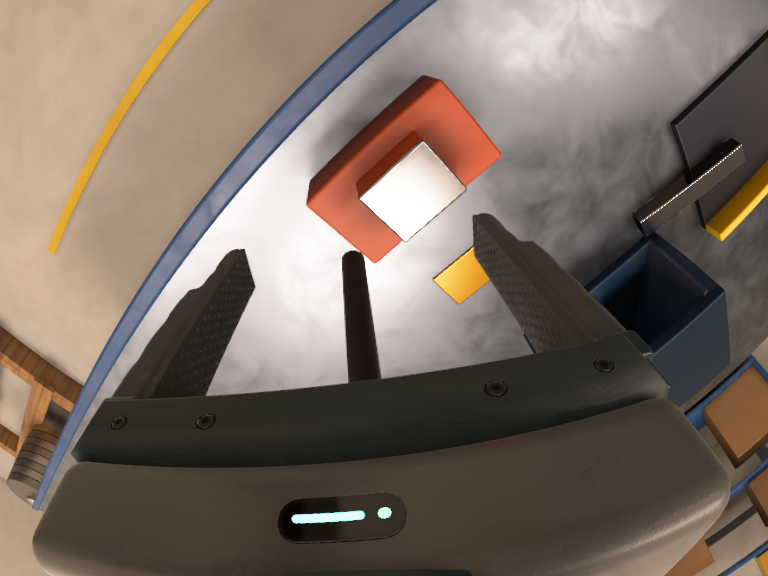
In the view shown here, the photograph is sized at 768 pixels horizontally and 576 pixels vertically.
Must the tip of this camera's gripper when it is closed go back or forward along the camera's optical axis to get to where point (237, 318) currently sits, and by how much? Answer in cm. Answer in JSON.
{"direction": "back", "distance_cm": 3.0}

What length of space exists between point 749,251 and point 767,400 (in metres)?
2.94

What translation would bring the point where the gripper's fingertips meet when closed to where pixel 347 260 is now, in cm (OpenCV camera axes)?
(-1.1, 0.1, 5.0)

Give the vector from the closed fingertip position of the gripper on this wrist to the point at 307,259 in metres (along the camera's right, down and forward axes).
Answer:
(-0.064, -0.009, 0.184)

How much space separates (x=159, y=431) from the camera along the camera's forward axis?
0.07 metres

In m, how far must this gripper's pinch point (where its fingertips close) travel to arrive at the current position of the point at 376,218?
0.11

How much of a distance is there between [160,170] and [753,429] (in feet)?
12.82

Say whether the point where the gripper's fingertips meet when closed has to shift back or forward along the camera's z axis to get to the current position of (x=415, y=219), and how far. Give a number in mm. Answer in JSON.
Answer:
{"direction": "forward", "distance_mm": 69}

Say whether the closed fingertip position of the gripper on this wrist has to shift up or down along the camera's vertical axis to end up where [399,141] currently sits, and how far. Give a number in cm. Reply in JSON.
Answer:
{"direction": "up", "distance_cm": 8.8}

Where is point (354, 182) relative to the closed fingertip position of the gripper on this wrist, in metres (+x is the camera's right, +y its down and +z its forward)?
(-0.010, -0.060, 0.084)

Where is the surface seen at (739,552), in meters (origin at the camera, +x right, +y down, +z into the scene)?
(3.799, 2.826, 2.303)

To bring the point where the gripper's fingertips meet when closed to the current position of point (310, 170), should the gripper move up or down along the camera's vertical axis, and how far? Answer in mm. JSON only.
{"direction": "up", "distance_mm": 86}

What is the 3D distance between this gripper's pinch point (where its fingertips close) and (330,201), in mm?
105

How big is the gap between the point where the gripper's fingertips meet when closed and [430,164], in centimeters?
9.0

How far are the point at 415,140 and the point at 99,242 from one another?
4.673ft

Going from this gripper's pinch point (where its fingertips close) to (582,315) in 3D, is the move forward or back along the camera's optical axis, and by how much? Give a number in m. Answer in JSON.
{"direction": "back", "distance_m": 0.101}

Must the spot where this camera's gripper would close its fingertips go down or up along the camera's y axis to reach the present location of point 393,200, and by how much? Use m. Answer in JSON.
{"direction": "up", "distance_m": 0.040}

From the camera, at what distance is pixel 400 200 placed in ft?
0.87

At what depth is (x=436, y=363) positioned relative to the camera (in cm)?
49.5

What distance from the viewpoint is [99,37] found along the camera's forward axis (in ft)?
2.67
